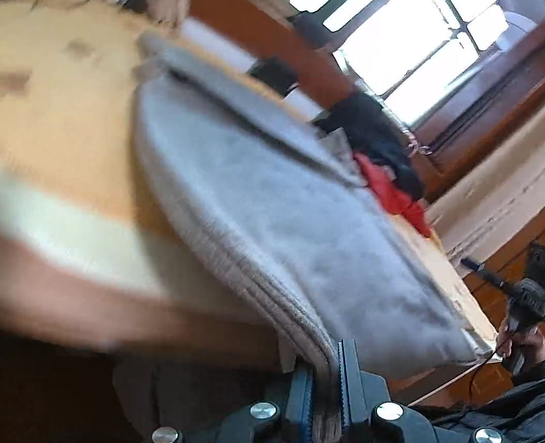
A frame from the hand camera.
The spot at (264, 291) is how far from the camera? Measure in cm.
11.2 centimeters.

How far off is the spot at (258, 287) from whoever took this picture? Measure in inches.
4.5 inches.

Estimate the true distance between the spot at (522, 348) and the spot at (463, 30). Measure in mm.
2844 millimeters.

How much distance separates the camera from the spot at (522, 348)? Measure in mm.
346 millimeters.

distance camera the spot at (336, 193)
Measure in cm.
43.3 centimeters.

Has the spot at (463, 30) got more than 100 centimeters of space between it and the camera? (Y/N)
Y.

